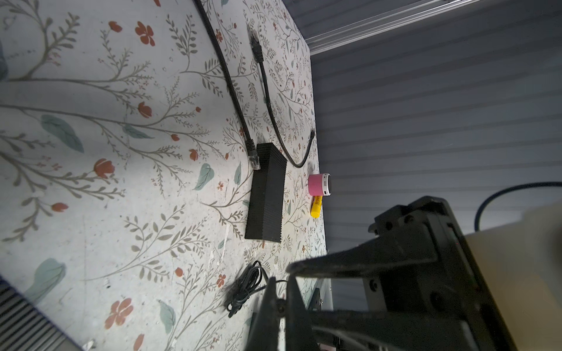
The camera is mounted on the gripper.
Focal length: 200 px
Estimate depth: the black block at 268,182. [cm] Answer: 29.5 centimetres
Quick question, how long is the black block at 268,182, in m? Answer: 0.136 metres
